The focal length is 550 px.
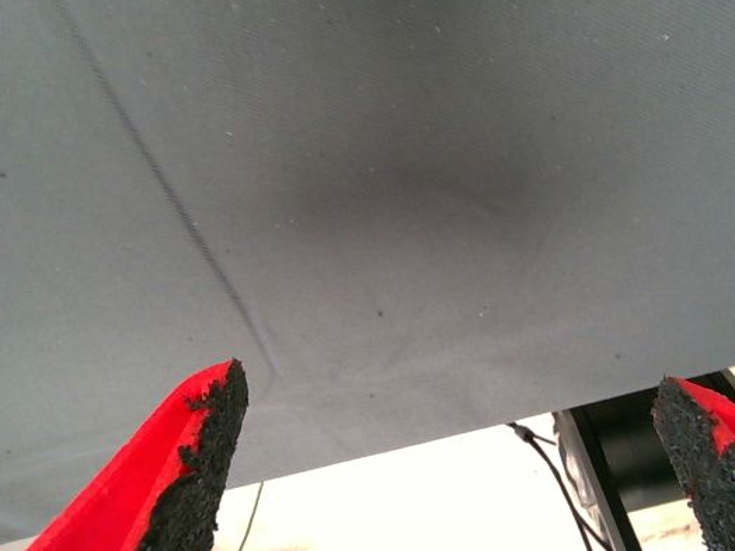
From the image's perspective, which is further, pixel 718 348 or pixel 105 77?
pixel 718 348

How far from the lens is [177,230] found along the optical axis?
181mm

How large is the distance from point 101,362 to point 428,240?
0.133 metres

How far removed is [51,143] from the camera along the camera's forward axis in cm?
16.2

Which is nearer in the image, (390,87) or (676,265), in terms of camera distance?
(390,87)

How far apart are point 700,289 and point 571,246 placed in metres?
0.063

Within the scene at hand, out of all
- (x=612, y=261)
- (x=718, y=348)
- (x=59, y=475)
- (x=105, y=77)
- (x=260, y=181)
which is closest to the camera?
(x=105, y=77)

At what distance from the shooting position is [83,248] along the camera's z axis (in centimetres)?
18.4

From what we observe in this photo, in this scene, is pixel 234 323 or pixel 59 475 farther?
pixel 59 475

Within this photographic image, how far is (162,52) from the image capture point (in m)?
0.148

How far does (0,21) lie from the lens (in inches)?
5.61

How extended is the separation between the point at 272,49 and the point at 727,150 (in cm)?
14.9

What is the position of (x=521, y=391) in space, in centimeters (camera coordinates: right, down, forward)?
(6.7, 5.1, 23.7)

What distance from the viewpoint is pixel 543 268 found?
0.198 meters

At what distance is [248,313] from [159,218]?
4.7 centimetres

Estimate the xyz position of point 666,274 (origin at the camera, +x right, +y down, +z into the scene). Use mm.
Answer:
(115, 0, 202)

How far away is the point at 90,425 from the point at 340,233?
140 millimetres

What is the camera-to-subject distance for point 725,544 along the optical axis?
7.3 centimetres

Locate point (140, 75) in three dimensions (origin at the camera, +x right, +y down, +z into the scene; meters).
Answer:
(-0.062, -0.055, 0.151)

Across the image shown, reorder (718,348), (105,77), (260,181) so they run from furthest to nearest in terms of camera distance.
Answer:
(718,348) → (260,181) → (105,77)

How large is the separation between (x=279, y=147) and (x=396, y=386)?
0.373ft

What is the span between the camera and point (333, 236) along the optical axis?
0.185 m

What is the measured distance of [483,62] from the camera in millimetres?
153
